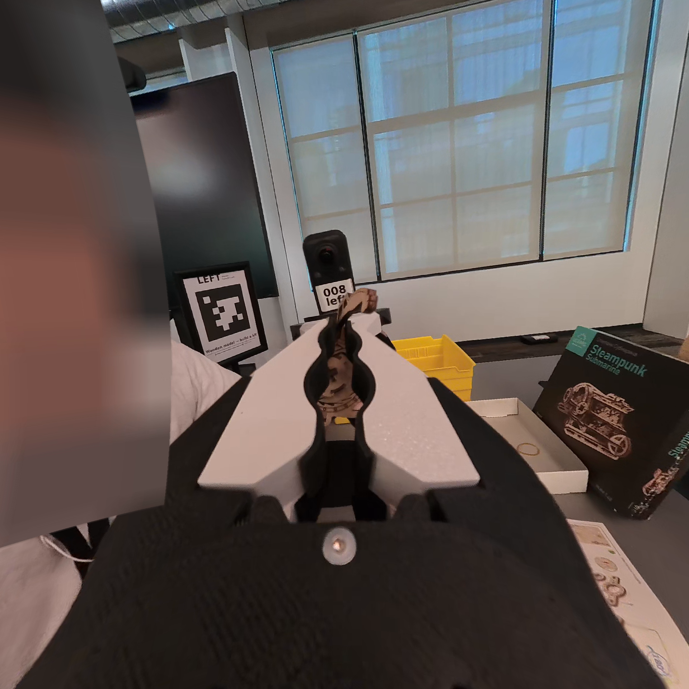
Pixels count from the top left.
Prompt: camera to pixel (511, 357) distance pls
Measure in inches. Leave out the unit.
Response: 100.3

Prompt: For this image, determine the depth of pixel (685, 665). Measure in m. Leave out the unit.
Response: 0.204

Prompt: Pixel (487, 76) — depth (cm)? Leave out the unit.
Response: 243.4

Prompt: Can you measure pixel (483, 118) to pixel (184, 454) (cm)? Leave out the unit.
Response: 339.6

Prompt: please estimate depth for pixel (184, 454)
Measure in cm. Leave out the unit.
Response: 7.1

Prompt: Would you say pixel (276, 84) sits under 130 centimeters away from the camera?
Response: No

